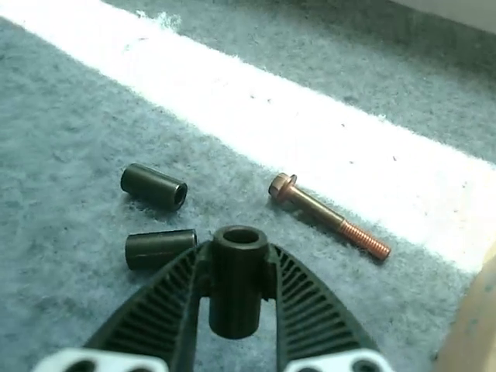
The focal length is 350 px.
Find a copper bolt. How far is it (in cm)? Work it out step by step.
Pixel: (283, 190)
Edges: (272, 180), (378, 240)
Span in the image = √((378 − 272)² + (240 − 180)²) = 122 px
True span ≈ 6.7 cm
Depth = focal length × true span / span in the image = 350 × 6.7 / 122 = 19.2 cm
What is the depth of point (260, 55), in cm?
29.7
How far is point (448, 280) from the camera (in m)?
0.19
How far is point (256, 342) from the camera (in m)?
0.16
